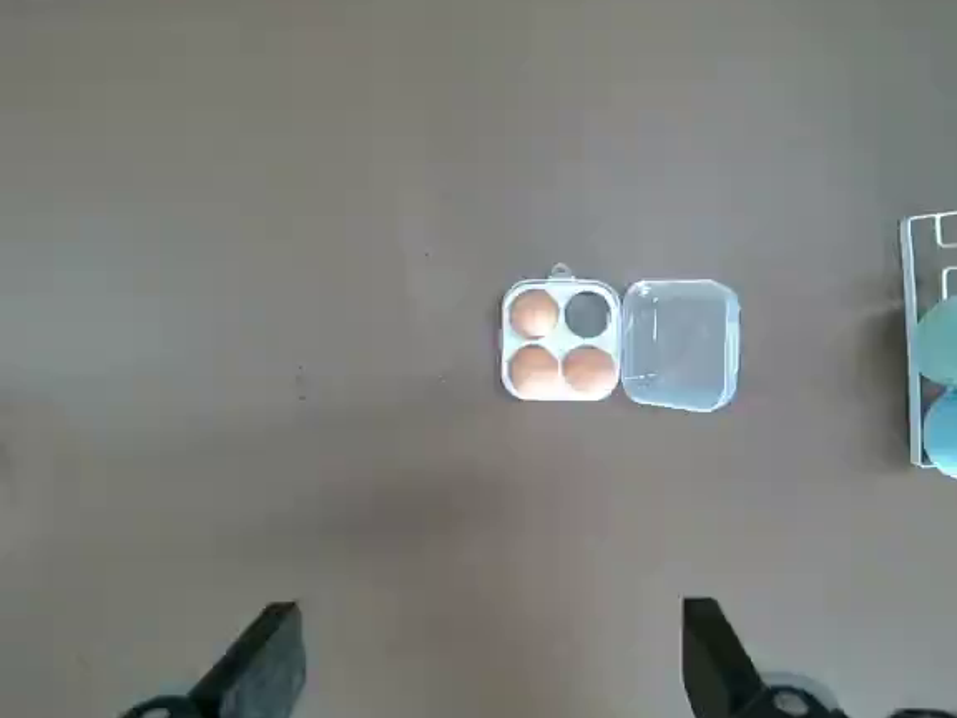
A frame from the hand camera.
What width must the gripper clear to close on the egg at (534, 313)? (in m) Something like 0.039 metres.
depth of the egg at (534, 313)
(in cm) Approximately 54.6 centimetres.
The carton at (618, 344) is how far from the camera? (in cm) 55.6 centimetres or so.
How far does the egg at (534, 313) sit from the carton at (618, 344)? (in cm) They're about 7.8 centimetres apart.
